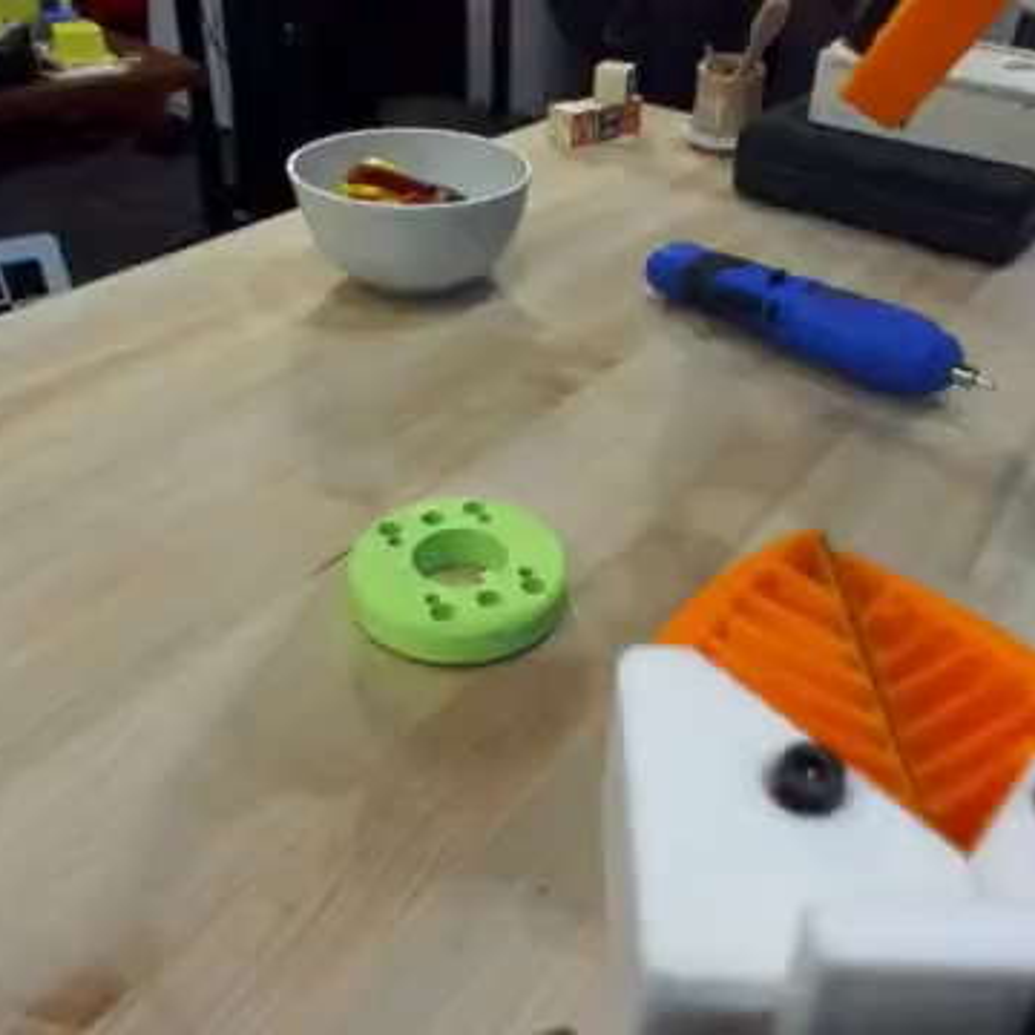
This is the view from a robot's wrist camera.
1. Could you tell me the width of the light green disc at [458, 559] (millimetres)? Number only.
85
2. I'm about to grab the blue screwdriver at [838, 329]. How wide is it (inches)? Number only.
1.7
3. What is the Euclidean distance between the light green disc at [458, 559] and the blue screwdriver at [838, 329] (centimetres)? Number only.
27.6
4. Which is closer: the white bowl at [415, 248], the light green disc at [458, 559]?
light green disc
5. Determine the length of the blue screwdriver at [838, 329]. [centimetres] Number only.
21.8
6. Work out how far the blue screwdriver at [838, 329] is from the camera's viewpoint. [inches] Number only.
23.2
